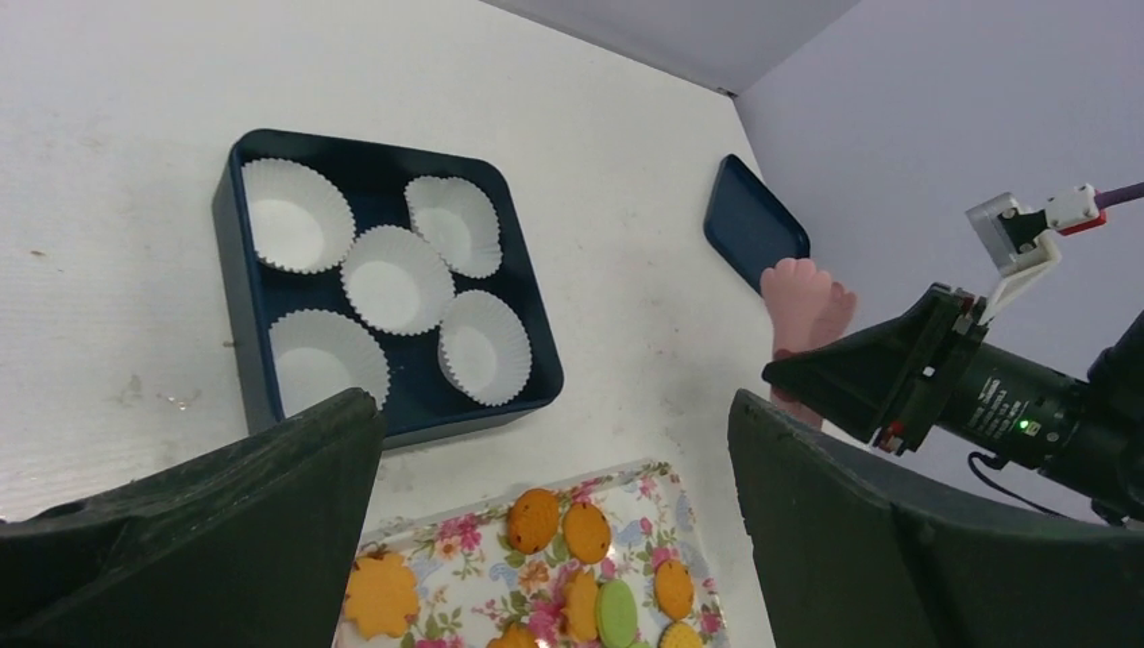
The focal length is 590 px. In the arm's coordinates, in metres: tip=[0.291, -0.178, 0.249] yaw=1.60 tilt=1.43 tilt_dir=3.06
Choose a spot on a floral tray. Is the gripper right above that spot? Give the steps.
Floral tray: at (486, 586)
Spot straight below the gripper: (292, 528)
Error right in the picture ~ 0.122 m
Error up in the picture ~ -0.022 m
Picture right, in the arm's axes = (cos(yaw), sin(yaw)) = (cos(1.60), sin(1.60)) = (-0.029, 1.000)
Picture up, in the arm's axes = (-sin(yaw), cos(yaw)) = (-1.000, -0.029)
Move = error right * picture right + error up * picture up = 0.122 * (-0.029, 1.000) + (-0.022) * (-1.000, -0.029) = (0.018, 0.123) m
New position = tip + move = (0.291, -0.178) + (0.018, 0.123) = (0.309, -0.055) m
Distance to move = sqrt(0.018**2 + 0.123**2) = 0.124 m
Lined up (within 0.02 m)? 0.124 >= 0.02, so no
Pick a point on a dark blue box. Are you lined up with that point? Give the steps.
Dark blue box: at (359, 169)
Spot straight below the gripper: (292, 528)
Error right in the picture ~ -0.017 m, ignoring height (the point only appears right of the landing spot because of the viewpoint)
Error up in the picture ~ 0.224 m
Picture right, in the arm's axes = (cos(yaw), sin(yaw)) = (cos(1.60), sin(1.60)) = (-0.029, 1.000)
Picture up, in the arm's axes = (-sin(yaw), cos(yaw)) = (-1.000, -0.029)
Move = error right * picture right + error up * picture up = -0.017 * (-0.029, 1.000) + 0.224 * (-1.000, -0.029) = (-0.224, -0.023) m
New position = tip + move = (0.291, -0.178) + (-0.224, -0.023) = (0.067, -0.201) m
Distance to move = sqrt((-0.224)**2 + (-0.023)**2) = 0.225 m
Lined up (within 0.02 m)? 0.225 >= 0.02, so no
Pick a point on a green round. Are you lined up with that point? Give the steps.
Green round: at (617, 617)
Spot straight below the gripper: (292, 528)
Error right in the picture ~ 0.217 m
Error up in the picture ~ -0.036 m
Picture right, in the arm's axes = (cos(yaw), sin(yaw)) = (cos(1.60), sin(1.60)) = (-0.029, 1.000)
Picture up, in the arm's axes = (-sin(yaw), cos(yaw)) = (-1.000, -0.029)
Move = error right * picture right + error up * picture up = 0.217 * (-0.029, 1.000) + (-0.036) * (-1.000, -0.029) = (0.030, 0.218) m
New position = tip + move = (0.291, -0.178) + (0.030, 0.218) = (0.321, 0.040) m
Distance to move = sqrt(0.030**2 + 0.218**2) = 0.220 m
Lined up (within 0.02 m)? 0.220 >= 0.02, so no
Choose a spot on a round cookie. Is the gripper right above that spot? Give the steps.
Round cookie: at (586, 523)
Spot straight below the gripper: (292, 528)
Error right in the picture ~ 0.198 m
Error up in the picture ~ 0.026 m
Picture right, in the arm's axes = (cos(yaw), sin(yaw)) = (cos(1.60), sin(1.60)) = (-0.029, 1.000)
Picture up, in the arm's axes = (-sin(yaw), cos(yaw)) = (-1.000, -0.029)
Move = error right * picture right + error up * picture up = 0.198 * (-0.029, 1.000) + 0.026 * (-1.000, -0.029) = (-0.032, 0.197) m
New position = tip + move = (0.291, -0.178) + (-0.032, 0.197) = (0.259, 0.019) m
Distance to move = sqrt((-0.032)**2 + 0.197**2) = 0.200 m
Lined up (within 0.02 m)? 0.200 >= 0.02, so no
